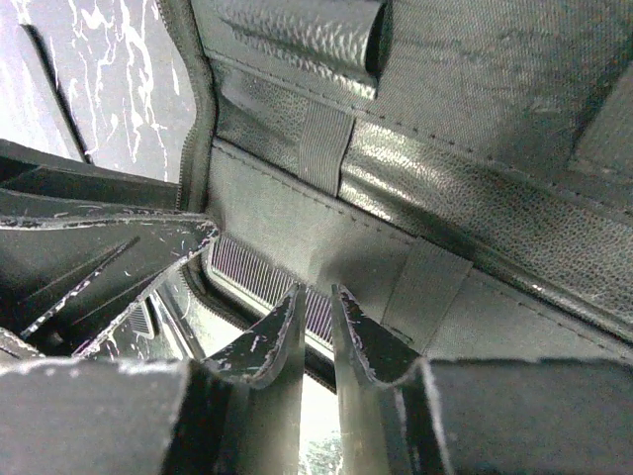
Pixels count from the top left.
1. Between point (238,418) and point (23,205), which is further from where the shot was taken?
Point (23,205)
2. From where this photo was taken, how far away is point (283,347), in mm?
Approximately 86mm
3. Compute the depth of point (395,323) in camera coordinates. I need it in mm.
Approximately 136mm
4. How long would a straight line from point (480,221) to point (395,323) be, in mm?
Approximately 48mm
